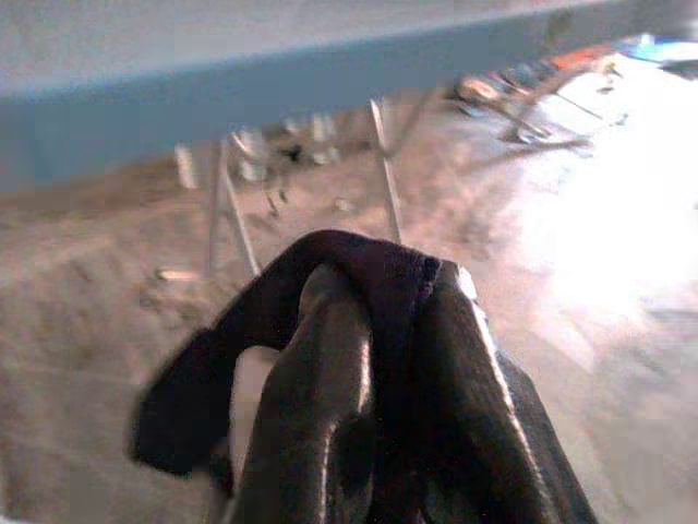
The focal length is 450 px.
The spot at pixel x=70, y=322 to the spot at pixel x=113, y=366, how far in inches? ~6.5 in.
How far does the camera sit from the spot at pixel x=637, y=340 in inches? ~38.4 in.
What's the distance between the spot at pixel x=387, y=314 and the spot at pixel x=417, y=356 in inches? ~0.3 in.
